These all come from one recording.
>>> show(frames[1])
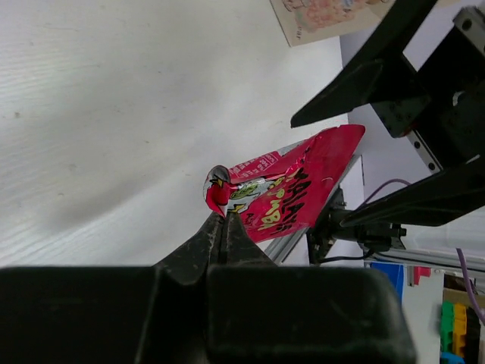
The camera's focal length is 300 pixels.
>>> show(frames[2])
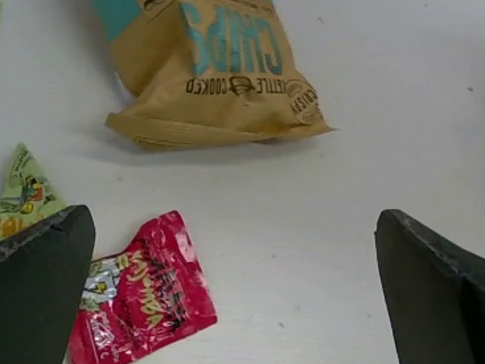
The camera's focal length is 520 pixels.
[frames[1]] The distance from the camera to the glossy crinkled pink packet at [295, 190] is 167 mm.
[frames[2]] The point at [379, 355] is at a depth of 423 mm.
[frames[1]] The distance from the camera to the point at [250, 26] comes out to 376 mm.
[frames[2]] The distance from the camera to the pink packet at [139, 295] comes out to 363 mm.
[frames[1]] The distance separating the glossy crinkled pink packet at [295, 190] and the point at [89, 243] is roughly 154 mm.
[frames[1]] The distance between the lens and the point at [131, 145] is 243 mm.
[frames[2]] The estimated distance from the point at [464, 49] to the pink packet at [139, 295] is 521 mm.
